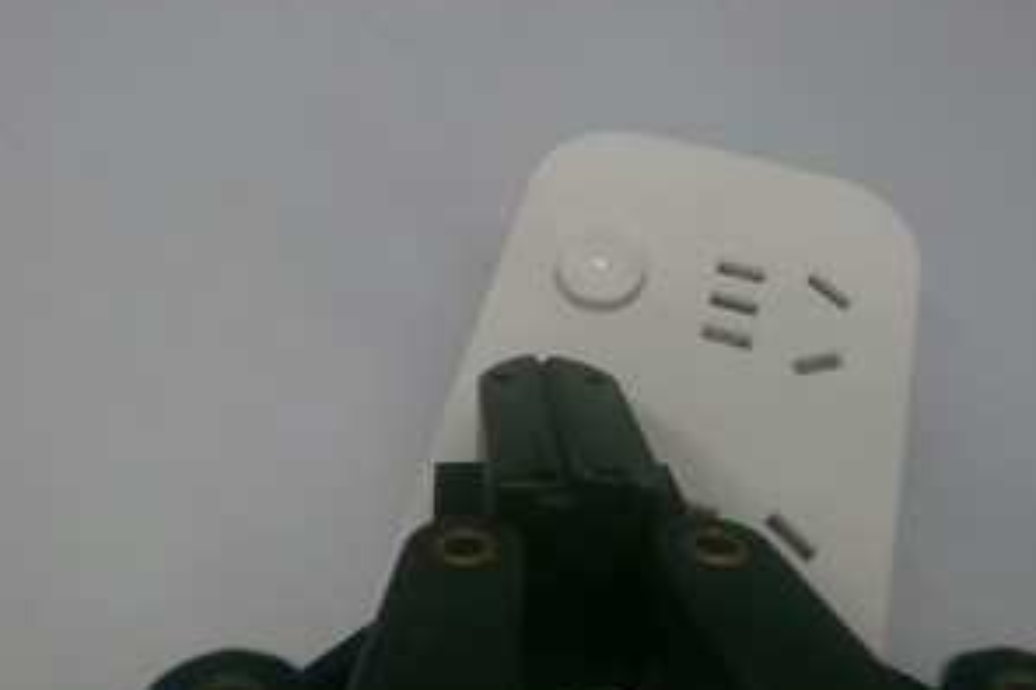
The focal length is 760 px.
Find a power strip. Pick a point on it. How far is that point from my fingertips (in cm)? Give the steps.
Where the fingertips would meet: pixel (517, 418), depth ~ 11.2 cm
Power strip: pixel (708, 271), depth ~ 12.4 cm
Forward = object depth - fingertip depth = 12.4 - 11.2 = 1.2 cm
Right of the fingertips ~ 3.2 cm
Down from the fingertips ~ -2.3 cm
Distance = sqrt(forward**2 + right**2 + down**2) = sqrt(1.2**2 + 3.2**2 + (-2.3)**2) = 4.1 cm
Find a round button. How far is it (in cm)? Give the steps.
Pixel: (600, 260)
Edge pixels: (558, 269), (642, 269)
Span in pixels = 642 - 558 = 84 px
Actual span ~ 1.4 cm
Depth = focal length * actual span / span in pixels = 760 * 1.4 / 84 = 12.7 cm
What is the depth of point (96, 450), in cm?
14.9
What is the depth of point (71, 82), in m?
0.194
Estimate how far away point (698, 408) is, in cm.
11.4
